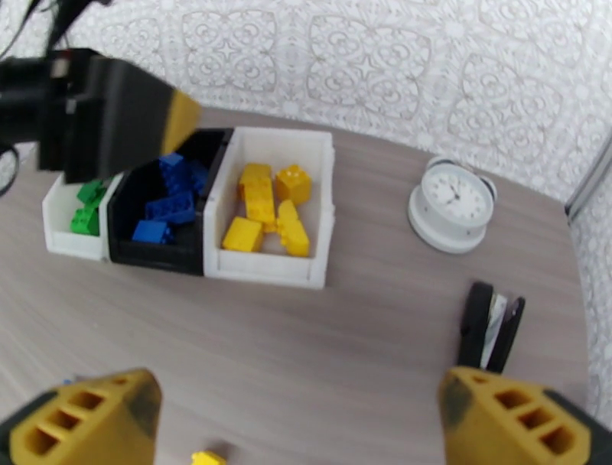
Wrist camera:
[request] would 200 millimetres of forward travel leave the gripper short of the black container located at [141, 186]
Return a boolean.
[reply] True
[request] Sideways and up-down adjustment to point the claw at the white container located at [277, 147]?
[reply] 35 millimetres to the left, then 4 millimetres up.
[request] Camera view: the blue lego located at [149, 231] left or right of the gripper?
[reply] Left.
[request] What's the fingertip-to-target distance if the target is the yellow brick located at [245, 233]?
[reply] About 259 millimetres.
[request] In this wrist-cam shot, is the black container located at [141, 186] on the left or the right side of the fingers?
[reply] Left.
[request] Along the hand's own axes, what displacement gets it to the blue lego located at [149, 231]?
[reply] 177 millimetres to the left, then 63 millimetres down, then 241 millimetres forward.
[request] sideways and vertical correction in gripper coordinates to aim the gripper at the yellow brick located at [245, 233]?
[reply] 64 millimetres to the left, then 67 millimetres down.
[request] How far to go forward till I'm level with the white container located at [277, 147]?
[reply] About 337 millimetres.
